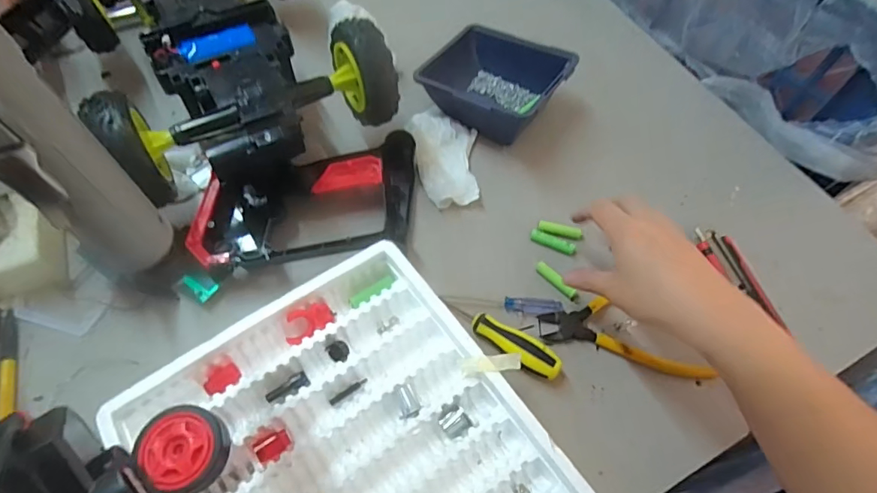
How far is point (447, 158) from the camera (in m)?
0.508
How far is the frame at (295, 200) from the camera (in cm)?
46.1
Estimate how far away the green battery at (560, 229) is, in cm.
48.1
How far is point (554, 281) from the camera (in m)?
0.446
